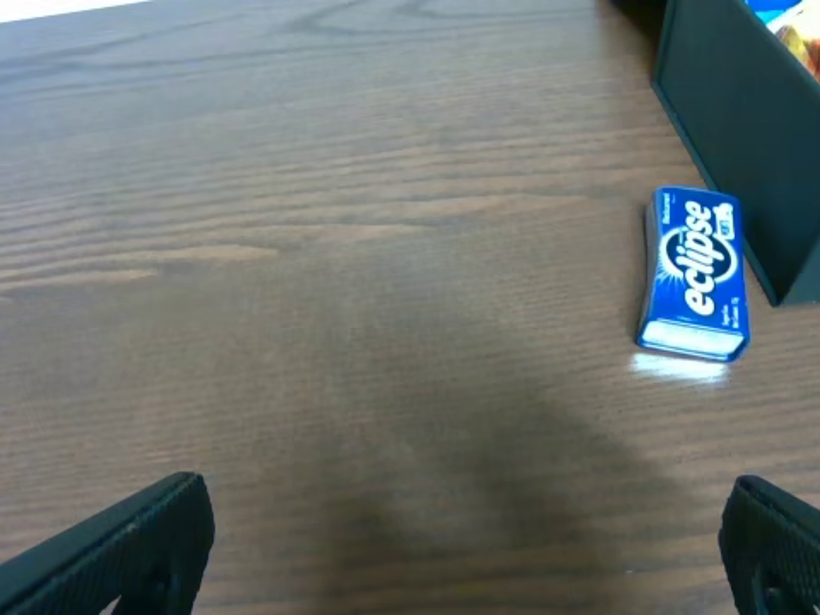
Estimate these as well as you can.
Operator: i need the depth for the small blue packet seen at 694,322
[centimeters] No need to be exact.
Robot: Close to 21 cm.
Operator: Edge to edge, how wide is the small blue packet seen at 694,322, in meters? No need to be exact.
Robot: Just about 0.04 m.
